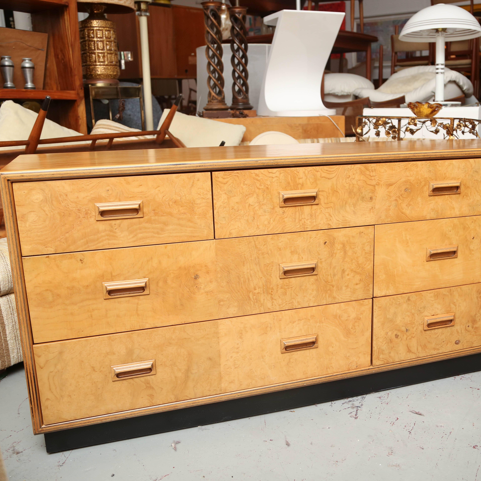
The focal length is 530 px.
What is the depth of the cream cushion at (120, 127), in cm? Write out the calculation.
Endpoints: (95, 122), (154, 138)
Real size: about 30.8 cm
Apparent size = sqrt((154 - 95)^2 + (138 - 122)^2) = 61 px
Depth = focal length * real size / apparent size = 530 * 30.8 / 61 = 267.6 cm
